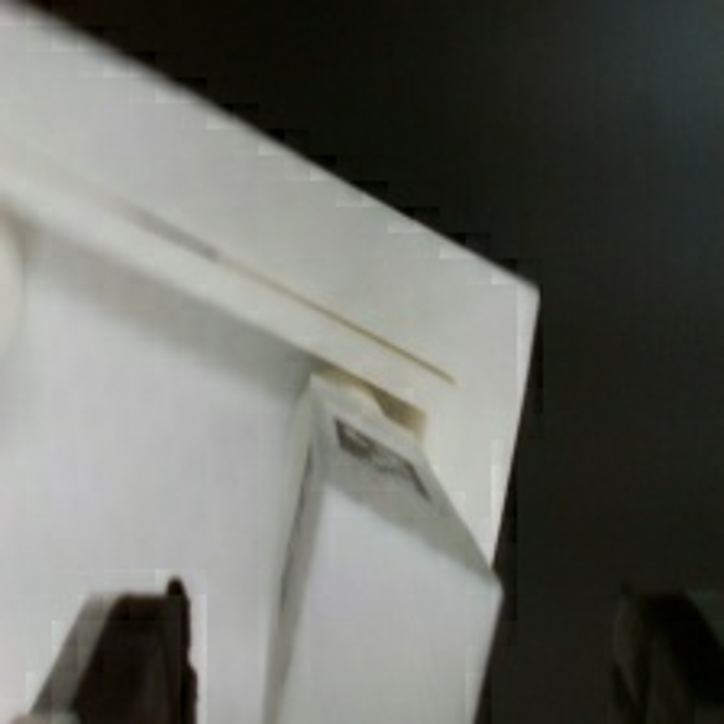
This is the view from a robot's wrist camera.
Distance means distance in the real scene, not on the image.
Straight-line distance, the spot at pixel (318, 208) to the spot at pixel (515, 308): 5.7 cm.
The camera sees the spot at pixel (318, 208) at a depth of 13.5 cm.
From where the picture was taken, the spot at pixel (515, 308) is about 14.4 cm away.
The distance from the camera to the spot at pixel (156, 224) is 13.0 cm.
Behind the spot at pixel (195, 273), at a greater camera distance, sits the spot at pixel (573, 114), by 3.9 cm.
